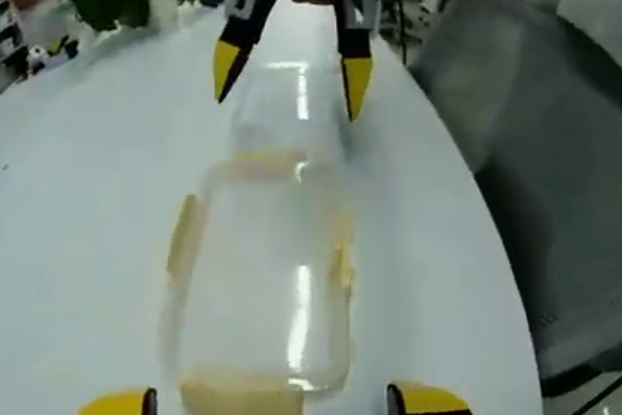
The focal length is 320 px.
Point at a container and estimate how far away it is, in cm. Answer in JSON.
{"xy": [259, 271], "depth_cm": 20.2}
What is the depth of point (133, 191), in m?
0.262
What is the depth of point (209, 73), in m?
0.407
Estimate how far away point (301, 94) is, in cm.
33.9
